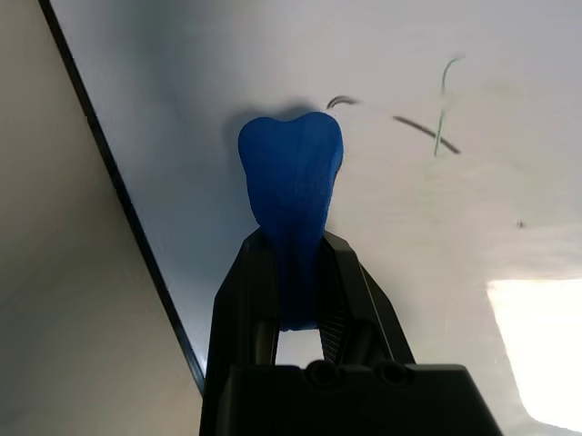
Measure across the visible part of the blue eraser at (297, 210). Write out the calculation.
True size ≈ 7.3 cm
Opposite edges: (288, 121), (309, 328)
Size in the image = √((309 - 288)² + (328 - 121)²) = 208 px
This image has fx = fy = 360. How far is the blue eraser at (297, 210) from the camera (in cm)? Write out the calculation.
Depth = focal length × true size / size in the image = 360 × 7.3 / 208 = 12.6 cm
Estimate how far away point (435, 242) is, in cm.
15.4
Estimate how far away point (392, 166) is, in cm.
14.5
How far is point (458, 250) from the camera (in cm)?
15.4
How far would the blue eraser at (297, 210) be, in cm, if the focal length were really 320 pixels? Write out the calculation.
Depth = focal length × true size / size in the image = 320 × 7.3 / 208 = 11.2 cm
